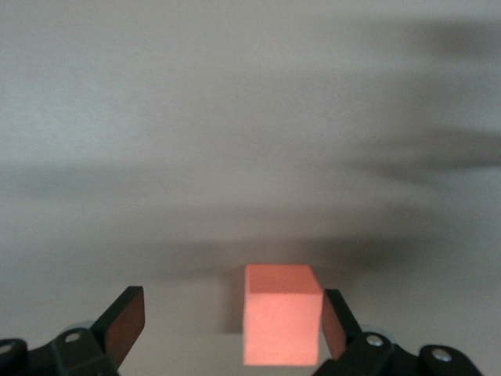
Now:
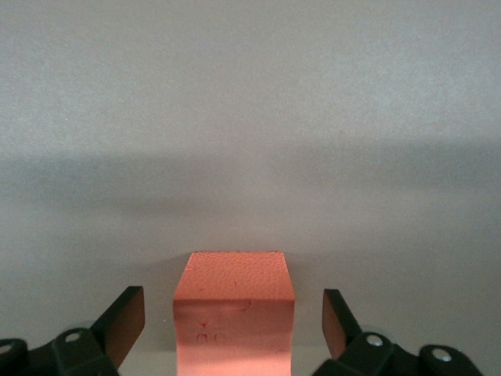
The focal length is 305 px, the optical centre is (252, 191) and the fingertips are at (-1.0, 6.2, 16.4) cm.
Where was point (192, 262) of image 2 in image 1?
[250, 271]
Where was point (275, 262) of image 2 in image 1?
[304, 271]
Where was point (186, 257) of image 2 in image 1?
[243, 268]
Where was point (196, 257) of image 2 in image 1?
[251, 267]
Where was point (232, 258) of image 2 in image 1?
[275, 268]
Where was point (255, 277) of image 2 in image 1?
[289, 281]
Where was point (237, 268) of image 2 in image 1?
[278, 275]
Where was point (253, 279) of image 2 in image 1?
[287, 282]
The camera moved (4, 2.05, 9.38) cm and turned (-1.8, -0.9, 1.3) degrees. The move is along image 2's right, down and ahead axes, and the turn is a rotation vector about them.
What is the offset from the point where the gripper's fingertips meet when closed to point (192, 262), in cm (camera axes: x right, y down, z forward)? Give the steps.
Same point in image 1: (250, 271)
Lens distortion: small
Without the rotation = (250, 271) rotated by (1.8, 0.9, -1.3) degrees = (256, 261)
Disparity in x = 256 − 192 = 64 px
Pixels from centre = 256 − 252 = 4 px
Depth = (focal length × move right − pixels from centre × move ahead) ÷ disparity = (305 × 4 − 4 × 9.38) ÷ 64 = (1220 − 37.52) ÷ 64 = 1182.48 ÷ 64 = 18.5 cm
Right of the camera = (x − centre x) × depth ÷ focal length = (192 − 252) × 18.5 ÷ 305 = -3.6 cm
Down from the camera = (y − centre y) × depth ÷ focal length = (262 − 191) × 18.5 ÷ 305 = 4.3 cm
From the fingertips = (right, down, depth) − fingertips = (-3.6, 4.3, 18.5) − (-1.0, 6.2, 16.4) = (-2.6, -1.9, 2.1) cm
Would closing now pinch that exact spot? no
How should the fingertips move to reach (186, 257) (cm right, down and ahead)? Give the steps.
Same point in image 1: (243, 268)
Lens distortion: small
Without the rotation = (243, 268) rotated by (1.8, 0.9, -1.3) degrees = (249, 258)
Disparity in x = 249 − 186 = 63 px
Pixels from centre = 249 − 252 = -3 px
Depth = (focal length × move right − pixels from centre × move ahead) ÷ disparity = (305 × 4 − (-3) × 9.38) ÷ 63 = (1220 − (-28.14)) ÷ 63 = 1248.14 ÷ 63 = 19.8 cm
Right of the camera = (x − centre x) × depth ÷ focal length = (186 − 252) × 19.8 ÷ 305 = -4.3 cm
Down from the camera = (y − centre y) × depth ÷ focal length = (257 − 191) × 19.8 ÷ 305 = 4.3 cm
From the fingertips = (right, down, depth) − fingertips = (-4.3, 4.3, 19.8) − (-1.0, 6.2, 16.4) = (-3.3, -1.9, 3.4) cm
Would closing now pinch that exact spot? no
